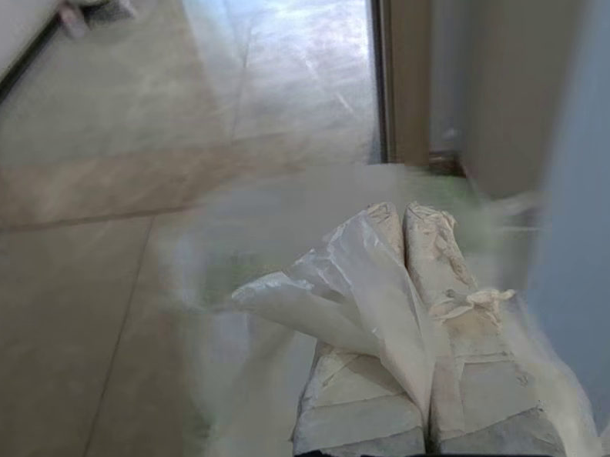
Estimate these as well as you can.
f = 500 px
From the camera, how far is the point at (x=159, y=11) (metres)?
2.05 metres

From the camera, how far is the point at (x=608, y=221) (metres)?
0.46 metres

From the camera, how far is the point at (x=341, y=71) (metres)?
1.50 metres

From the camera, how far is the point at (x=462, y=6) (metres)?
0.84 metres

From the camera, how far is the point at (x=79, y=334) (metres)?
0.95 metres

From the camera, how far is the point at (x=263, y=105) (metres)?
1.43 metres

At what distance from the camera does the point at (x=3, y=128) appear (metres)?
1.55 metres

